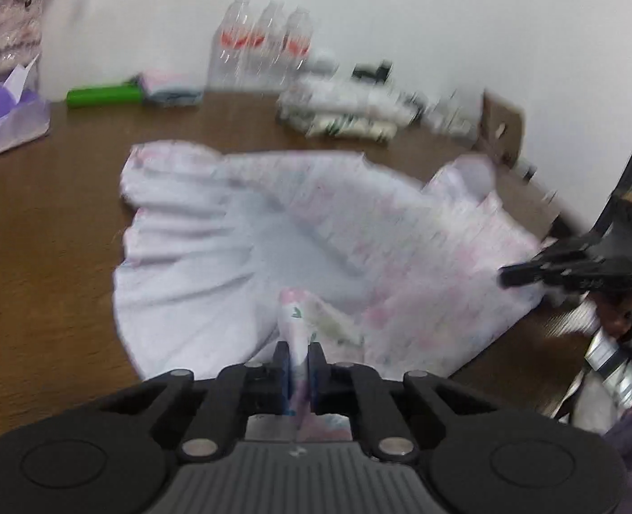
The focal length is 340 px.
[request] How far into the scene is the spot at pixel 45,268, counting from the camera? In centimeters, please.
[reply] 18.3 cm
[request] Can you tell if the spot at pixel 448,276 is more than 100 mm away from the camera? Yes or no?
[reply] Yes
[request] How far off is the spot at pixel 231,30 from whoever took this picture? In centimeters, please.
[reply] 55.2 cm
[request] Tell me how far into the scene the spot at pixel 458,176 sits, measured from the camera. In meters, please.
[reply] 0.466 m
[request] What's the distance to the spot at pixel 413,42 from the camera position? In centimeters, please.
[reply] 81.5 cm
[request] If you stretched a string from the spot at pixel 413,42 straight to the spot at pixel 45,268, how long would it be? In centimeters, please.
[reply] 102.1 cm
